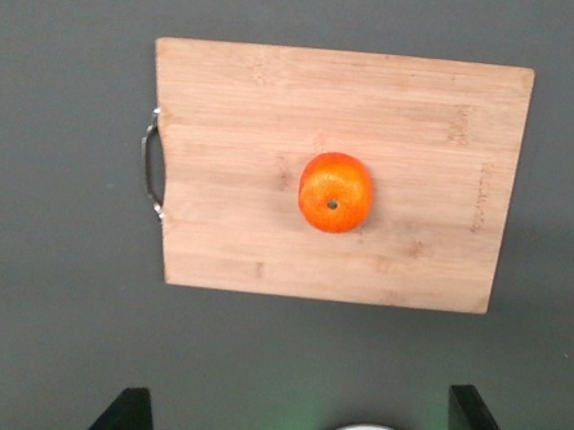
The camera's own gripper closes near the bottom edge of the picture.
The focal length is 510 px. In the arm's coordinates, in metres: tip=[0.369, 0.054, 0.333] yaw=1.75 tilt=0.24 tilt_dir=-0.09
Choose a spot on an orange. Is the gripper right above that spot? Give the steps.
Orange: at (334, 189)
Where the gripper would land: (342, 200)
Error right in the image ≈ -0.006 m
Error up in the image ≈ 0.009 m
Image right, in the arm's axes = (cos(yaw), sin(yaw)) = (cos(1.75), sin(1.75)) = (-0.178, 0.984)
Image up, in the arm's axes = (-sin(yaw), cos(yaw)) = (-0.984, -0.178)
Move = error right × image right + error up × image up = -0.006 × (-0.178, 0.984) + 0.009 × (-0.984, -0.178) = (-0.008, -0.008) m
Goal = tip + move = (0.369, 0.054) + (-0.008, -0.008) = (0.361, 0.046) m
Distance to move = √((-0.008)² + (-0.008)²) = 0.011 m
Lined up (within 0.02 m)? 0.011 < 0.02, so yes
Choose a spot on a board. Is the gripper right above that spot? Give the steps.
Board: at (249, 110)
Where the gripper would land: (342, 200)
Error right in the image ≈ -0.085 m
Error up in the image ≈ 0.069 m
Image right, in the arm's axes = (cos(yaw), sin(yaw)) = (cos(1.75), sin(1.75)) = (-0.178, 0.984)
Image up, in the arm's axes = (-sin(yaw), cos(yaw)) = (-0.984, -0.178)
Move = error right × image right + error up × image up = -0.085 × (-0.178, 0.984) + 0.069 × (-0.984, -0.178) = (-0.053, -0.096) m
Goal = tip + move = (0.369, 0.054) + (-0.053, -0.096) = (0.316, -0.042) m
Distance to move = √((-0.053)² + (-0.096)²) = 0.110 m
Lined up (within 0.02 m)? 0.110 ≥ 0.02, so no
